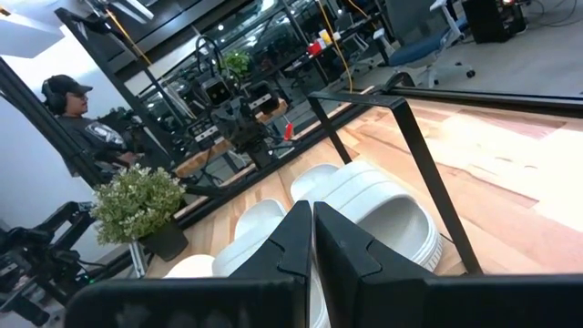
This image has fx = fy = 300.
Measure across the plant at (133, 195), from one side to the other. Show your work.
Real size ≈ 14.4 cm
Edges: (124, 170), (148, 234)
Size in the image = √((148 − 124)² + (234 − 170)²) = 68 px
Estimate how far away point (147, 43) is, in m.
4.601
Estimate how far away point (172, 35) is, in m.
4.568
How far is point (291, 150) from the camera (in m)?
0.771
